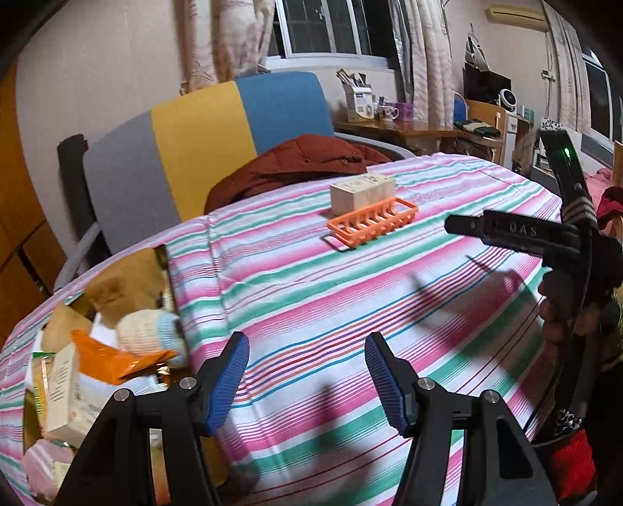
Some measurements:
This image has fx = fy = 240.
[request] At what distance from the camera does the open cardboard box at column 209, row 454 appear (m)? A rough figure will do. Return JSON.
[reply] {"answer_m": 0.13}
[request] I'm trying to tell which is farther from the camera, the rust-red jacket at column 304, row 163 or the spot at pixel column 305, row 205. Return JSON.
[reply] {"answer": "rust-red jacket at column 304, row 163"}
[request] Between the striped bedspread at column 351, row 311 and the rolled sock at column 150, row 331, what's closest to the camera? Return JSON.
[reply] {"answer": "rolled sock"}
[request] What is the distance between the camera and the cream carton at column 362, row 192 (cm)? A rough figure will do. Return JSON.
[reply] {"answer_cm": 31}
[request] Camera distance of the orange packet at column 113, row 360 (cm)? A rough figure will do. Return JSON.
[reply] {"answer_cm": 12}
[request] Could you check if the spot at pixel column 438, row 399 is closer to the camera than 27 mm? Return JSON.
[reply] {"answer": false}
